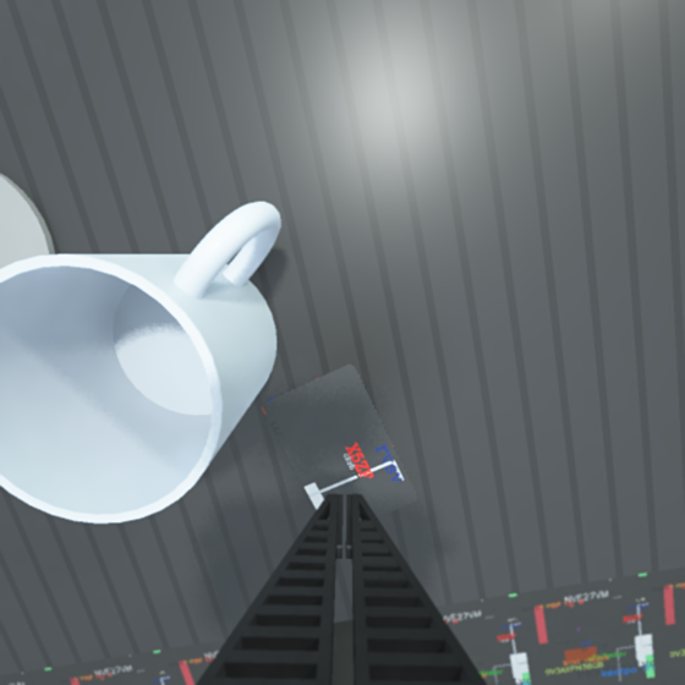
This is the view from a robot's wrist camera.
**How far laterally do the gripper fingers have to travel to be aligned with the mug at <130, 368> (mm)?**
About 110 mm to the left, I think.

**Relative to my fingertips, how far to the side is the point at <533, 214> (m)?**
Estimate: 0.088 m to the right.

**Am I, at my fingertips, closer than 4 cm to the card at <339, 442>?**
No.

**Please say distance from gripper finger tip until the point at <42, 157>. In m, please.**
About 0.207 m.

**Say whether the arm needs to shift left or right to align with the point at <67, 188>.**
Easy: left.

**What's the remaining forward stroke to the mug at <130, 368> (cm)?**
Still 6.1 cm.

